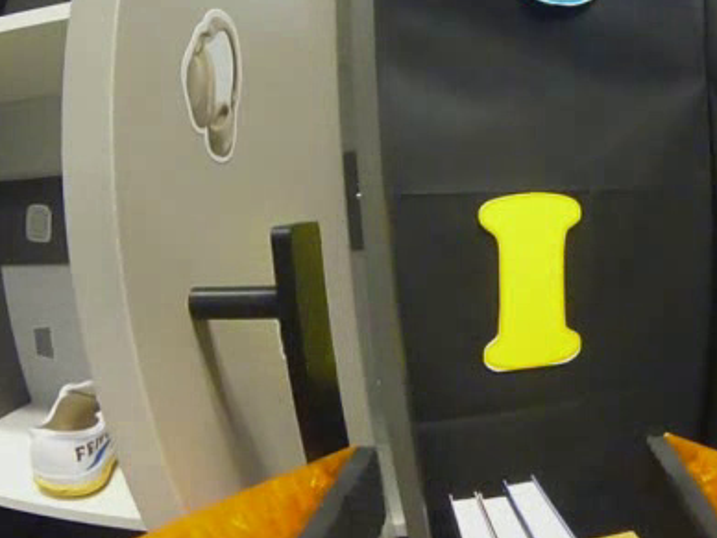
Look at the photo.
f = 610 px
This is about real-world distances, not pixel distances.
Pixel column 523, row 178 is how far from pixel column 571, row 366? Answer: about 37.4 centimeters
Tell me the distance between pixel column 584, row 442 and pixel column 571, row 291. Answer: about 32.7 centimeters
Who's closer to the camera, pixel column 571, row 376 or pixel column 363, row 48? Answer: pixel column 363, row 48
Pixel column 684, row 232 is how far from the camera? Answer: about 91.8 centimeters
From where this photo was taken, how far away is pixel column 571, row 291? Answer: about 93.1 centimeters
